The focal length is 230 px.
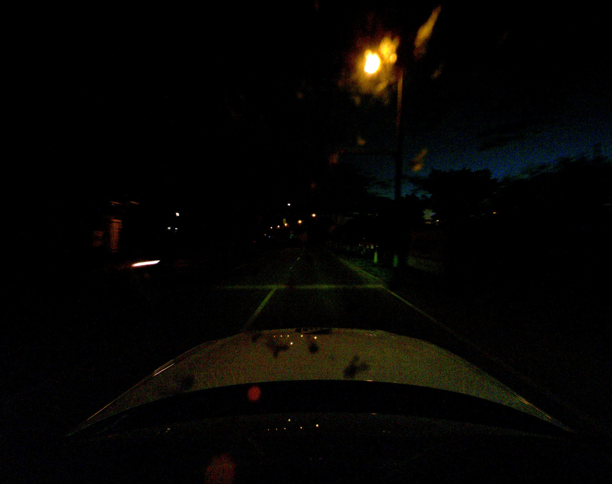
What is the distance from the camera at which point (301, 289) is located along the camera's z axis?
726 centimetres

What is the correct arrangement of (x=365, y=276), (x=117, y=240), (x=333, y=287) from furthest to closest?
(x=117, y=240)
(x=365, y=276)
(x=333, y=287)

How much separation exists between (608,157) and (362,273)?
716 inches

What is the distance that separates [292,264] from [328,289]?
25.2 feet

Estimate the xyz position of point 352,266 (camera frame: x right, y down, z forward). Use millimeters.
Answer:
(2471, 1499, 13321)

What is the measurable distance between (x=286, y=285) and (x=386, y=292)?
3.24m

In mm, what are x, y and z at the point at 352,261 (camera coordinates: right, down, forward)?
(2780, 1396, 15204)

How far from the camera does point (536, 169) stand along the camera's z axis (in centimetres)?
1837

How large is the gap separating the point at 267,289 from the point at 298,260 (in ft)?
33.8

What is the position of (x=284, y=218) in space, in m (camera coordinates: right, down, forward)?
(-5.60, -4.78, 50.34)

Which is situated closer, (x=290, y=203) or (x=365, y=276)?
(x=365, y=276)

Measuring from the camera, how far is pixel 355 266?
13.0 meters

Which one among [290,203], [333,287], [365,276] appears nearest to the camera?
[333,287]

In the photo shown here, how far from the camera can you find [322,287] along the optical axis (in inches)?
290

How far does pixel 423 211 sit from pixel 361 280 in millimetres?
36896

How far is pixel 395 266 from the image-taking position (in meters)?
11.4

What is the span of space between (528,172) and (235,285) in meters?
23.7

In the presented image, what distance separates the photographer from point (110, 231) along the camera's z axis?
45.4 feet

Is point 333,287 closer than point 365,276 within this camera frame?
Yes

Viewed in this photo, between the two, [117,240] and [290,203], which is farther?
[290,203]

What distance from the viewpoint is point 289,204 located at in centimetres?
4162

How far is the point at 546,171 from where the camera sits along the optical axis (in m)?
17.4

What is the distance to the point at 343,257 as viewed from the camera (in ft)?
62.5
